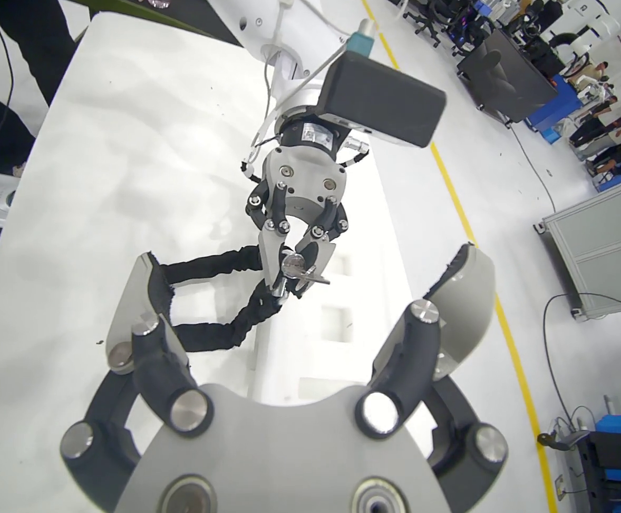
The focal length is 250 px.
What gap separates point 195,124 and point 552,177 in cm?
470.4

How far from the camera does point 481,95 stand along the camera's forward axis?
2945 mm

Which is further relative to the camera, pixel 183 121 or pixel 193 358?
pixel 183 121

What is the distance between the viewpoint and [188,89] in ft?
1.34

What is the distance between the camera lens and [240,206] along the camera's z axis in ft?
1.26

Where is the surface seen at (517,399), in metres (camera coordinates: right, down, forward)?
(1.219, 0.844, 1.491)

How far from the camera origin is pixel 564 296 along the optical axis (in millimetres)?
2252

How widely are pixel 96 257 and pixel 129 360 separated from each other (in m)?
0.29

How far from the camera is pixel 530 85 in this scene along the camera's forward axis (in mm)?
2656

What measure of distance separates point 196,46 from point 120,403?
61.9 centimetres

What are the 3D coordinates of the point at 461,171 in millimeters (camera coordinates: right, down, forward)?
(1296, -723, 2137)

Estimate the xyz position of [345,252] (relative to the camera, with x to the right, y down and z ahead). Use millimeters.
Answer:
(54, -6, 415)

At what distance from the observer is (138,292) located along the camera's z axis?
0.304ft

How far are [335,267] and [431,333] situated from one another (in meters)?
0.32

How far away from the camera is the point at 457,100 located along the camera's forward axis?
274.4 cm

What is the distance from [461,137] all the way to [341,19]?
5.290 ft

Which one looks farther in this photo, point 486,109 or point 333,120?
point 486,109

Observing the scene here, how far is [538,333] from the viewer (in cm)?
184.1

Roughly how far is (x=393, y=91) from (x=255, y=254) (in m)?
0.25

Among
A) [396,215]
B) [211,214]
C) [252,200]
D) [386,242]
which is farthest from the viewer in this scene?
[396,215]

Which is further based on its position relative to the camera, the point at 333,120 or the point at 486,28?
the point at 486,28

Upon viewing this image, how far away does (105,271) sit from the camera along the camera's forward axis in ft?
0.93

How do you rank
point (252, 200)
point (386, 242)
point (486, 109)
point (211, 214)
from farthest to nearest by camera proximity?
1. point (486, 109)
2. point (386, 242)
3. point (211, 214)
4. point (252, 200)
